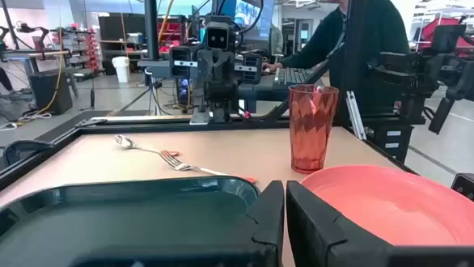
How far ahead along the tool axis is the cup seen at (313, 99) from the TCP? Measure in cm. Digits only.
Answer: 34.5
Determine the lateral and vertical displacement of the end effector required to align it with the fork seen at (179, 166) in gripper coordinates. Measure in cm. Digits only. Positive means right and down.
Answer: [-17.3, 15.9]
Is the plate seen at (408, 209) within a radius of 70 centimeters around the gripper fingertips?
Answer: Yes
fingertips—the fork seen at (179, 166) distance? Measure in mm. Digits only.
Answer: 442
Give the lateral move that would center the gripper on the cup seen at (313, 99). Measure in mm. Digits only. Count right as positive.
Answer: 76
